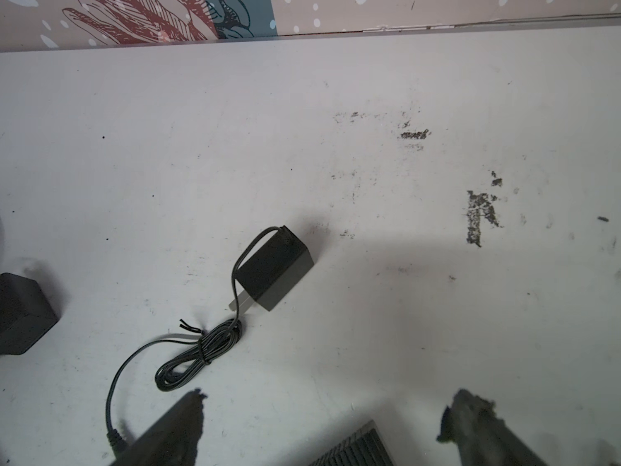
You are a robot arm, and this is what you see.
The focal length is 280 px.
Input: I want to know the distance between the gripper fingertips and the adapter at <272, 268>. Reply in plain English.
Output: Distance from the claw tips to the adapter at <272, 268> is estimated at 105 mm.
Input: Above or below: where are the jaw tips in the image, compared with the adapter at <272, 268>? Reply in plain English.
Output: The jaw tips appear below the adapter at <272, 268> in the image.
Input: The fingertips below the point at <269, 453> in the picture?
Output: No.
